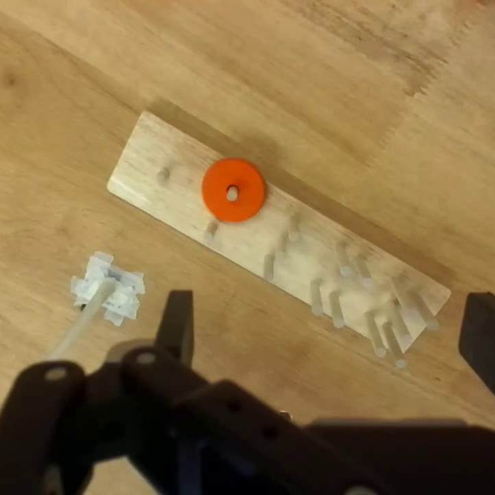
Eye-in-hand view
The length of the wooden board at pixel (240, 243) is about 21.6 cm.
The wooden board at pixel (240, 243) is roughly 5.4 cm across.
The peg at pixel (232, 194) and the wooden board at pixel (240, 243) are 3.9 cm apart.
